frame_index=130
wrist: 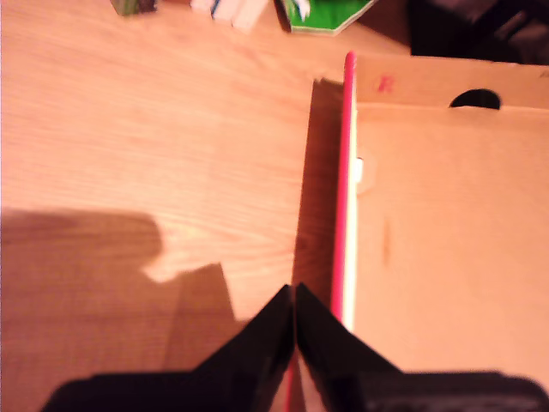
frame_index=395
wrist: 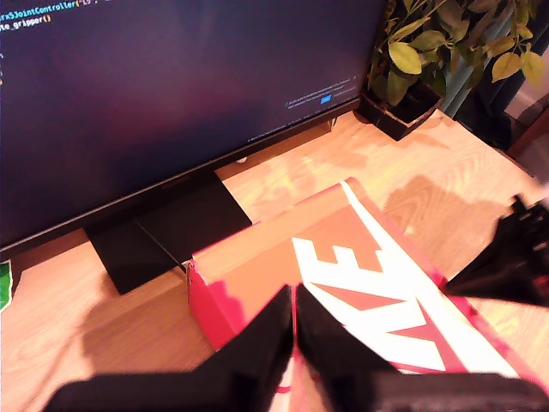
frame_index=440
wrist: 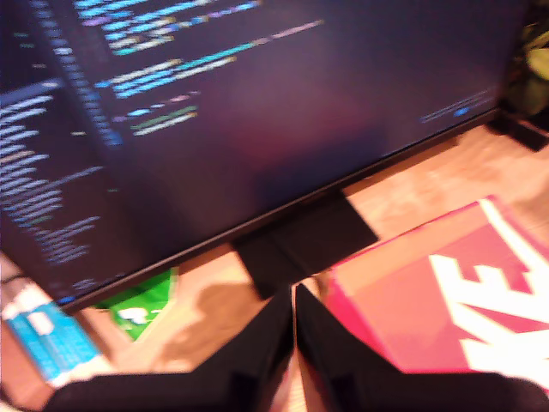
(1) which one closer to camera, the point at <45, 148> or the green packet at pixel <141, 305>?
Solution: point at <45, 148>
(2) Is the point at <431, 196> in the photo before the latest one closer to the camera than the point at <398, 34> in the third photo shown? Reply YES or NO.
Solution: NO
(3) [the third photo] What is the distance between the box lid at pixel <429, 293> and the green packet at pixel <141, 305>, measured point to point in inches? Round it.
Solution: 13
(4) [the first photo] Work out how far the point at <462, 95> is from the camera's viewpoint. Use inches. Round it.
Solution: 13
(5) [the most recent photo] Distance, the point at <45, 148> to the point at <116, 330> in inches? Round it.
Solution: 11
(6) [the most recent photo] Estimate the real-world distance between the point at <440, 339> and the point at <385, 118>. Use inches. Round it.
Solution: 9
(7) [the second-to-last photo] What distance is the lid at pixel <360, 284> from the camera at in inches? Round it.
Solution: 15
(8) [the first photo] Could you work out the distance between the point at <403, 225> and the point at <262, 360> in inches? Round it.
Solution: 8
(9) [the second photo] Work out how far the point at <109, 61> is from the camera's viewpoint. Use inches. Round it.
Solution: 11
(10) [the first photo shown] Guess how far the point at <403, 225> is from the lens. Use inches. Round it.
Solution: 11
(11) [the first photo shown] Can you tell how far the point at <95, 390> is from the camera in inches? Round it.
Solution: 2
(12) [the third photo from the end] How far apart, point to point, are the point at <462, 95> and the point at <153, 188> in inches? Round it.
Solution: 10
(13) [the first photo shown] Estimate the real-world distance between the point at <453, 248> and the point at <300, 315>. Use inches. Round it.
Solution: 8
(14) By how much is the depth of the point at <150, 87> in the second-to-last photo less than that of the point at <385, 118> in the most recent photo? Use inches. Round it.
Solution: 4
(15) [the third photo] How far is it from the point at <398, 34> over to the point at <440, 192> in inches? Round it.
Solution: 12
